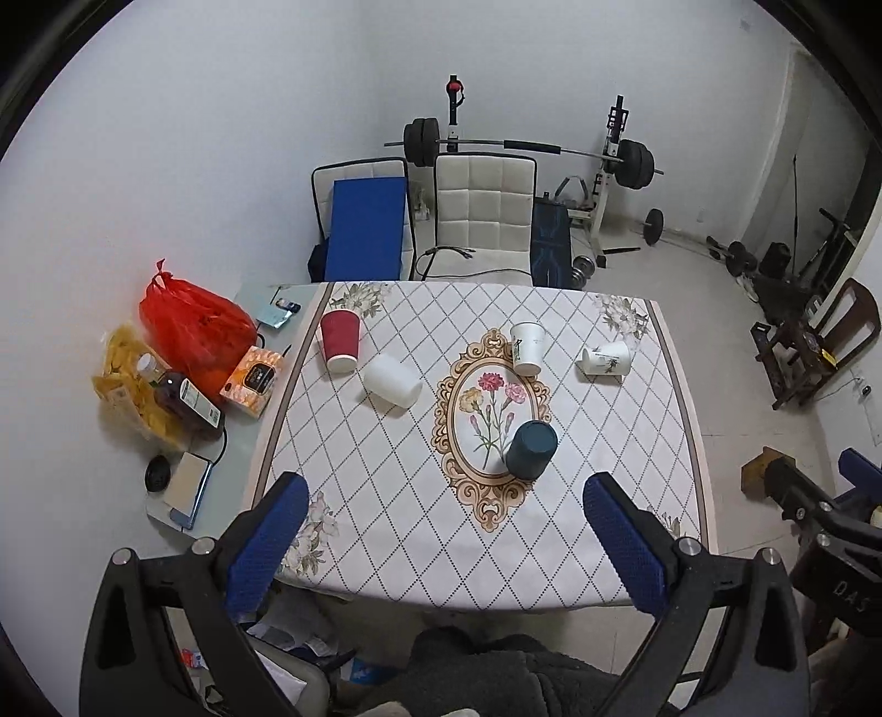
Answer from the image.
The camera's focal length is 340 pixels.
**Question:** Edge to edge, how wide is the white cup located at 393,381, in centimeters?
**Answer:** Around 7.0 centimeters across.

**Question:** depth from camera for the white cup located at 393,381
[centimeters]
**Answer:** 58.9 centimeters or so.

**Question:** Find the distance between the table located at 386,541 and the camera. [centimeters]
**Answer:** 49.2 centimeters or so.

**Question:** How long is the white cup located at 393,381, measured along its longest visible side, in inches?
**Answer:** Estimated 4.2 inches.

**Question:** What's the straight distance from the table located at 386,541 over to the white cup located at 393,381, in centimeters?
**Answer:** 27.2 centimeters or so.

